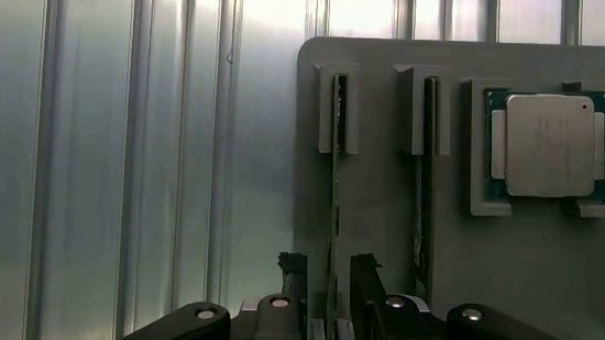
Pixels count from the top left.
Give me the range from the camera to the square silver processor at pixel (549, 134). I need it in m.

Measured from the camera, the square silver processor at pixel (549, 134) is 0.178 m away.

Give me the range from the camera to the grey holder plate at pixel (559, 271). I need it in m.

Measured from the camera, the grey holder plate at pixel (559, 271) is 0.190 m away.

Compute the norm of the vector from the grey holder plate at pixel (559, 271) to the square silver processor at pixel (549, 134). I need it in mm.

As the crow flies, the grey holder plate at pixel (559, 271) to the square silver processor at pixel (549, 134) is 64 mm.

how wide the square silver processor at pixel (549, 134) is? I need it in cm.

Measured across, the square silver processor at pixel (549, 134) comes to 3.8 cm.

